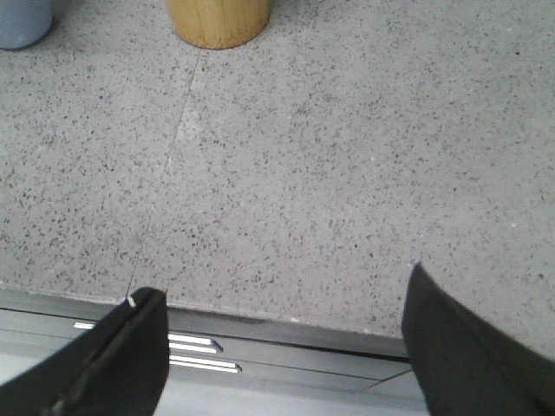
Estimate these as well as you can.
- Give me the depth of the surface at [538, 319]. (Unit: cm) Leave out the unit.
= 23.4
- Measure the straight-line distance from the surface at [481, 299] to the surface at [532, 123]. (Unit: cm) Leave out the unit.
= 13.4
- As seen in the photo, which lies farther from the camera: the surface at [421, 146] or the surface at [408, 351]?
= surface at [421, 146]
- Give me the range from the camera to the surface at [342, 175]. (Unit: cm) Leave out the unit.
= 27.8
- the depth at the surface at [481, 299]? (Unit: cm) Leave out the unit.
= 23.9
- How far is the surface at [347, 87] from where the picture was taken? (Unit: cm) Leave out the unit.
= 31.2
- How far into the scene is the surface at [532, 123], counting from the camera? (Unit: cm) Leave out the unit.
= 29.3
